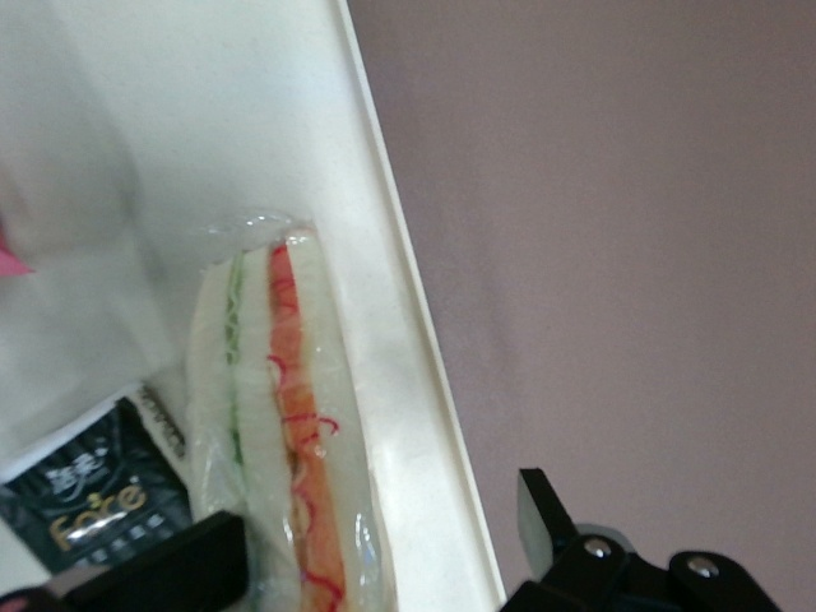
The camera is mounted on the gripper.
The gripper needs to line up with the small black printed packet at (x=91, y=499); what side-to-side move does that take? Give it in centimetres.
left by 10.2 centimeters
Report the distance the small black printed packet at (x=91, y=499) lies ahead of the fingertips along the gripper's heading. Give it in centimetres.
1.1 centimeters
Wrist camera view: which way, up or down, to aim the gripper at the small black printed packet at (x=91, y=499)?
down
